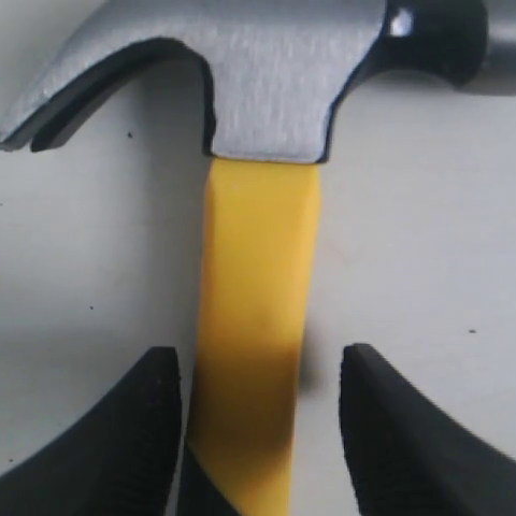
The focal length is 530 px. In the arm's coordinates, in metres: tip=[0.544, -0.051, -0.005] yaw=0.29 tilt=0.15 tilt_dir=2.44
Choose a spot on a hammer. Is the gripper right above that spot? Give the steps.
Hammer: pixel (254, 321)
Where the gripper would land: (262, 385)
Offset right in the picture ≈ -0.002 m
Offset up in the picture ≈ 0.018 m
Picture right, in the arm's axes = (cos(yaw), sin(yaw)) = (cos(0.29), sin(0.29)) = (0.958, 0.286)
Picture up, in the arm's axes = (-sin(yaw), cos(yaw)) = (-0.286, 0.958)
Move = offset right × picture right + offset up × picture up = -0.002 × (0.958, 0.286) + 0.018 × (-0.286, 0.958) = (-0.007, 0.017) m
New position = tip + move = (0.544, -0.051) + (-0.007, 0.017) = (0.537, -0.034) m
Length of the move = √((-0.007)² + 0.017²) = 0.018 m
Lined up (within 0.02 m)? 0.018 < 0.02, so yes
